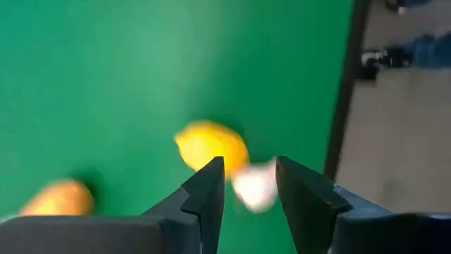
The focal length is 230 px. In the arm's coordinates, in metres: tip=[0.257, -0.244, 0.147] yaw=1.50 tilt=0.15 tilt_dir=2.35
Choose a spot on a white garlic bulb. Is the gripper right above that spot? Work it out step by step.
White garlic bulb: at (255, 186)
Where the gripper would land: (223, 115)
Gap right in the image ~ 0.030 m
Gap up in the image ~ -0.069 m
Image right, in the arm's axes = (cos(yaw), sin(yaw)) = (cos(1.50), sin(1.50)) = (0.071, 0.997)
Image up, in the arm's axes = (-sin(yaw), cos(yaw)) = (-0.997, 0.071)
Move = gap right * image right + gap up * image up = 0.030 * (0.071, 0.997) + (-0.069) * (-0.997, 0.071) = (0.071, 0.025) m
Goal = tip + move = (0.257, -0.244) + (0.071, 0.025) = (0.328, -0.219) m
Distance to move = sqrt(0.071**2 + 0.025**2) = 0.075 m
Lined up (within 0.02 m)? 0.075 >= 0.02, so no
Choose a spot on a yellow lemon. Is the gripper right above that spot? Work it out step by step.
Yellow lemon: at (211, 144)
Where the gripper would land: (223, 115)
Gap right in the image ~ -0.016 m
Gap up in the image ~ -0.021 m
Image right, in the arm's axes = (cos(yaw), sin(yaw)) = (cos(1.50), sin(1.50)) = (0.071, 0.997)
Image up, in the arm's axes = (-sin(yaw), cos(yaw)) = (-0.997, 0.071)
Move = gap right * image right + gap up * image up = -0.016 * (0.071, 0.997) + (-0.021) * (-0.997, 0.071) = (0.020, -0.017) m
Goal = tip + move = (0.257, -0.244) + (0.020, -0.017) = (0.277, -0.261) m
Distance to move = sqrt(0.020**2 + (-0.017)**2) = 0.026 m
Lined up (within 0.02 m)? 0.026 >= 0.02, so no
